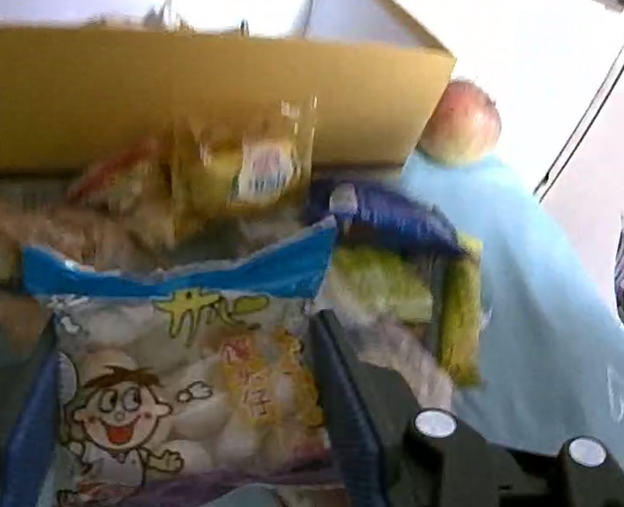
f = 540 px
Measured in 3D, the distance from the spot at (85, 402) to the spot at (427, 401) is 20 centimeters.
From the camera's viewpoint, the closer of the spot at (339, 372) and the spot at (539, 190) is the spot at (339, 372).
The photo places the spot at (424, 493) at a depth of 7 centimeters.
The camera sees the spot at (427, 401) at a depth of 26 centimeters.
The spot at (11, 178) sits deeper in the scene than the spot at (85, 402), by 20 centimeters.
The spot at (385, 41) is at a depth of 43 centimeters.
